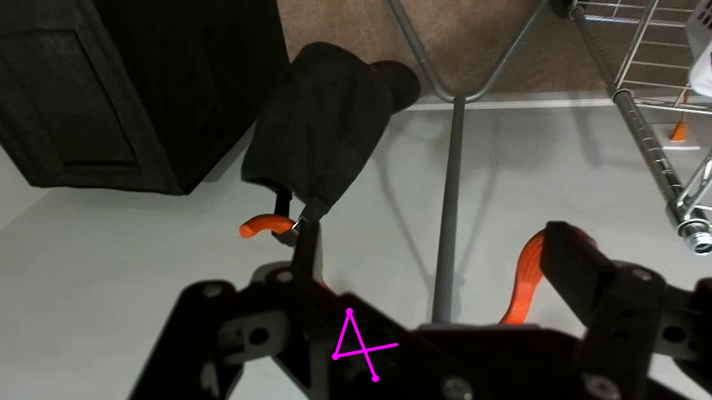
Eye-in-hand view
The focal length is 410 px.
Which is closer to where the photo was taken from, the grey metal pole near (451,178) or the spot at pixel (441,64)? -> The grey metal pole near (451,178).
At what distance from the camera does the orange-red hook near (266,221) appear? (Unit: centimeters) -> 37.3 cm.
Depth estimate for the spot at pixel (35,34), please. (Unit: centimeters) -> 80.5 cm.
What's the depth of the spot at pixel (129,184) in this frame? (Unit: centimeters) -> 100.0 cm.
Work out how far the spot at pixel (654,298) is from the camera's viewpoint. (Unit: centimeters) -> 10.4 cm.
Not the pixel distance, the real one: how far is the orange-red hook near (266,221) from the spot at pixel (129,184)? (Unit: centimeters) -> 79.0 cm.
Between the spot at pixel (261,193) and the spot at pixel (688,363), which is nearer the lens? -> The spot at pixel (688,363).
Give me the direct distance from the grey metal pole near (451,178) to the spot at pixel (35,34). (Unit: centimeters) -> 87.0 cm.
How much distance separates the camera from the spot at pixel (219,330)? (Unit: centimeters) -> 9.5 cm.
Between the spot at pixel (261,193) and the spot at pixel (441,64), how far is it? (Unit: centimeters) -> 73.2 cm.
